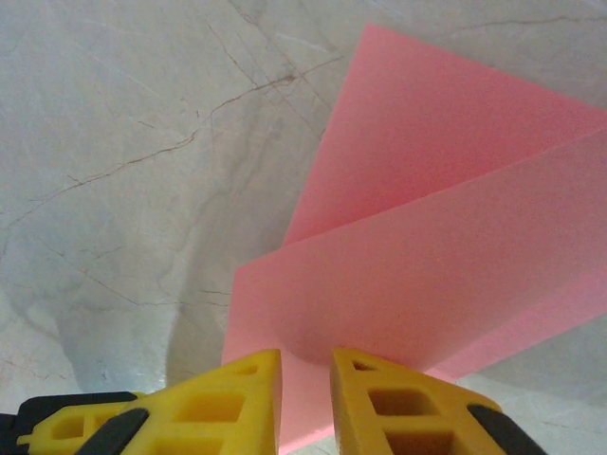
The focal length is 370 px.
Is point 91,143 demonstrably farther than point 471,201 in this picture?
Yes

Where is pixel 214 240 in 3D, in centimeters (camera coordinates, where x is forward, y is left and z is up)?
(11.8, 2.7, -0.4)

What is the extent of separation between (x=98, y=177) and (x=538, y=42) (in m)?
0.14

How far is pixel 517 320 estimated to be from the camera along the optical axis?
8.3 cm

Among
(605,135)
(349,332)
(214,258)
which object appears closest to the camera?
(605,135)

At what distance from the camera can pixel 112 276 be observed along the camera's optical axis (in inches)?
5.81

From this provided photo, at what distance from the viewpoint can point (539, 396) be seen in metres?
0.09

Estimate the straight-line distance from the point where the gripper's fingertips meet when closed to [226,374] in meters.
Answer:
0.02

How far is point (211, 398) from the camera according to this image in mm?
72

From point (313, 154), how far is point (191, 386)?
60 millimetres

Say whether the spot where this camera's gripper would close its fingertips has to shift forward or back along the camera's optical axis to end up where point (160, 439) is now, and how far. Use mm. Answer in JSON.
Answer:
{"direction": "back", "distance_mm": 36}

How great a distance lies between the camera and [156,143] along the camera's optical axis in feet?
0.38

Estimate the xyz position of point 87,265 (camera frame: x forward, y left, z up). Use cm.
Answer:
(15.3, 8.8, -1.5)

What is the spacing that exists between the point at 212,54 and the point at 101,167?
0.06m

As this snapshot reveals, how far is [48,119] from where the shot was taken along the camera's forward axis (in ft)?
0.45

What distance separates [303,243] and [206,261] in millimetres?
39

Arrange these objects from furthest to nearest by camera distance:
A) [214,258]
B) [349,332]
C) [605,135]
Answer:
[214,258] > [349,332] > [605,135]

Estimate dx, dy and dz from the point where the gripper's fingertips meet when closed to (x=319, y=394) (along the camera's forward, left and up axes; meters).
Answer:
(0.018, -0.004, -0.015)

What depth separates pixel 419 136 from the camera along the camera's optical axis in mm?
81

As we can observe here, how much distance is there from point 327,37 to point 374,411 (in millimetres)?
78

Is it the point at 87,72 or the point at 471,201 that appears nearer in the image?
the point at 471,201

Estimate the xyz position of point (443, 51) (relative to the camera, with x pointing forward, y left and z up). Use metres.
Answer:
(0.075, -0.029, 0.036)

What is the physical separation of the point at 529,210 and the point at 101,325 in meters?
0.17

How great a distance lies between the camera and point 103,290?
15.3 cm

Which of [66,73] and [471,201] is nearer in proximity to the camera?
[471,201]

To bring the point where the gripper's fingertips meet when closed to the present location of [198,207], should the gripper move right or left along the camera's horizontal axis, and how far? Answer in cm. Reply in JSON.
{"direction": "left", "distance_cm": 3.3}

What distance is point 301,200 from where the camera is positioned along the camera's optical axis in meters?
0.10
